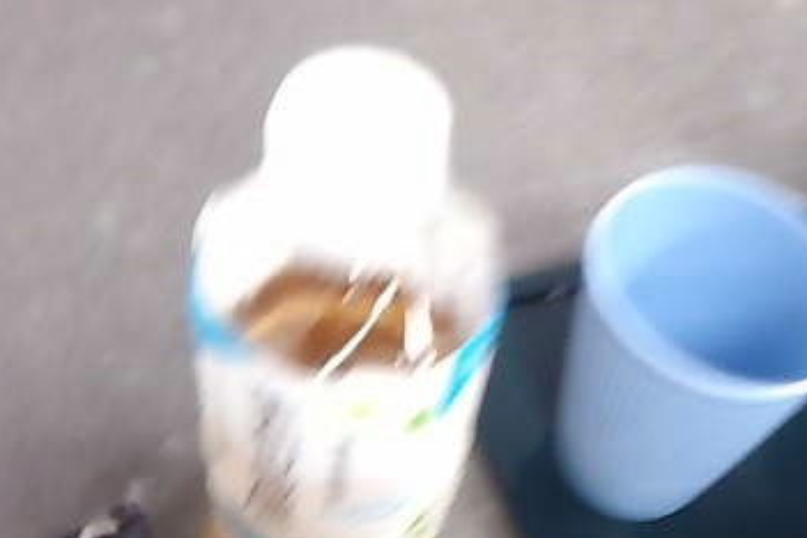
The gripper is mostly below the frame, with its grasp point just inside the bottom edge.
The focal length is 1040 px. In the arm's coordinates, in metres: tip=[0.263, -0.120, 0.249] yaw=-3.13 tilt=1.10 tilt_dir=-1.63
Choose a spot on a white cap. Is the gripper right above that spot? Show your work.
White cap: pixel (355, 159)
Where the gripper would land: below the image
Gap right in the image ~ -0.031 m
Gap up in the image ~ 0.072 m
Image right, in the arm's axes = (cos(yaw), sin(yaw)) = (cos(-3.13), sin(-3.13)) = (-1.000, -0.012)
Image up, in the arm's axes = (-sin(yaw), cos(yaw)) = (0.012, -1.000)
Move = gap right * image right + gap up * image up = -0.031 * (-1.000, -0.012) + 0.072 * (0.012, -1.000) = (0.032, -0.072) m
Goal = tip + move = (0.263, -0.120) + (0.032, -0.072) = (0.295, -0.192) m
Distance to move = sqrt(0.032**2 + (-0.072)**2) = 0.079 m
Lined up (within 0.02 m)? 0.079 >= 0.02, so no
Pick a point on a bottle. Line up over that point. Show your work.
Bottle: pixel (346, 277)
Where the gripper would land: below the image
Gap right in the image ~ -0.032 m
Gap up in the image ~ 0.068 m
Image right, in the arm's axes = (cos(yaw), sin(yaw)) = (cos(-3.13), sin(-3.13)) = (-1.000, -0.012)
Image up, in the arm's axes = (-sin(yaw), cos(yaw)) = (0.012, -1.000)
Move = gap right * image right + gap up * image up = -0.032 * (-1.000, -0.012) + 0.068 * (0.012, -1.000) = (0.033, -0.068) m
Goal = tip + move = (0.263, -0.120) + (0.033, -0.068) = (0.296, -0.188) m
Distance to move = sqrt(0.033**2 + (-0.068)**2) = 0.076 m
Lined up before the move (within 0.02 m)? 0.076 >= 0.02, so no
